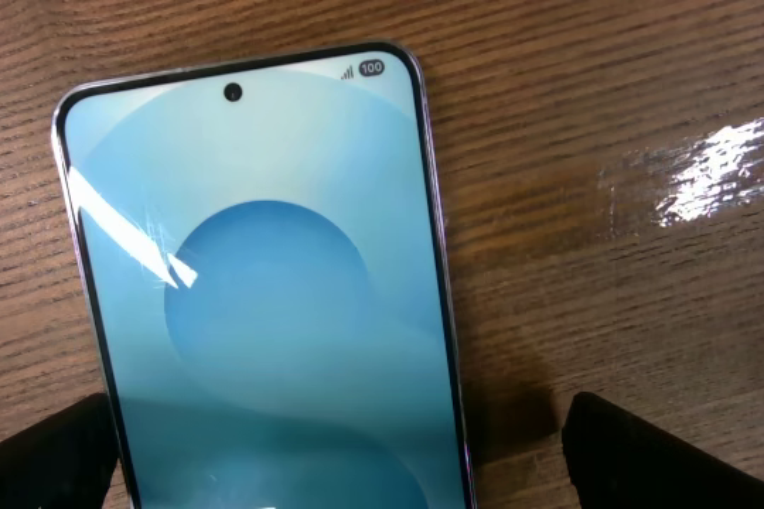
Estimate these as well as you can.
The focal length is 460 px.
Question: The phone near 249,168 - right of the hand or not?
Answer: No.

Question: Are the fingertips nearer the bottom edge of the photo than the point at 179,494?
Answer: No.

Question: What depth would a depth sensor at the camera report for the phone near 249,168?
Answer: 0.089 m.

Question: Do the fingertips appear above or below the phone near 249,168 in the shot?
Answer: Below.

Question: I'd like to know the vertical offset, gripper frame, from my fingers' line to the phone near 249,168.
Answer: Up: 0.048 m.

